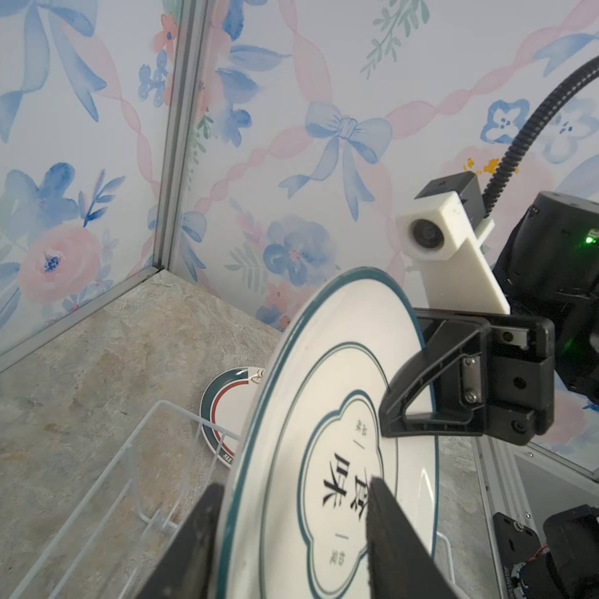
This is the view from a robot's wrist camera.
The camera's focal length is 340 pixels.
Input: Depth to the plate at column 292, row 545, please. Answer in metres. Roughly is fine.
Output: 0.10 m
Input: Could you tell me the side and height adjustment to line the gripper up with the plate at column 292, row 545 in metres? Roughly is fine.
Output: 0.00 m right / 0.02 m down
